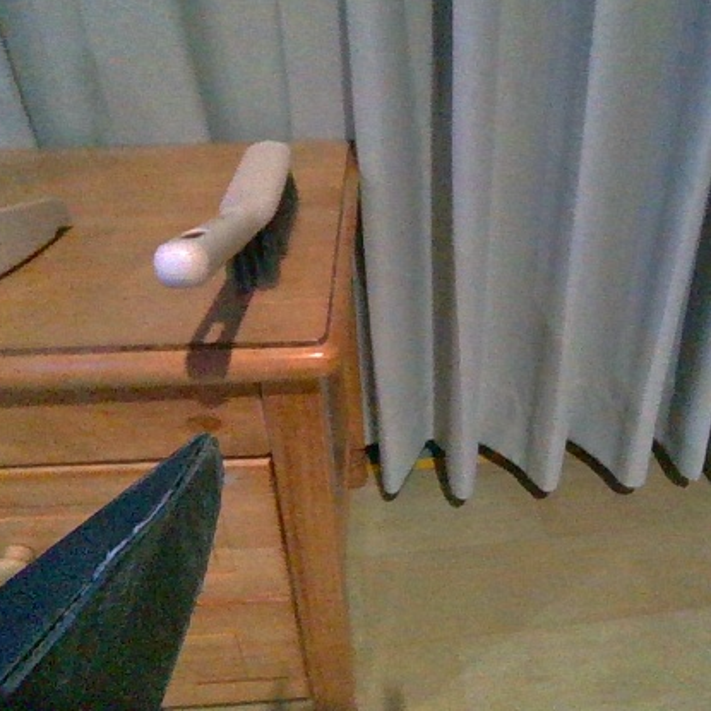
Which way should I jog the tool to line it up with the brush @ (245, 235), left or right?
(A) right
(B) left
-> (B) left
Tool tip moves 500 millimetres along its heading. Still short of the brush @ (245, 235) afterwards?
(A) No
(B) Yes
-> (A) No
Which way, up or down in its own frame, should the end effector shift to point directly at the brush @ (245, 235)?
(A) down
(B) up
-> (A) down
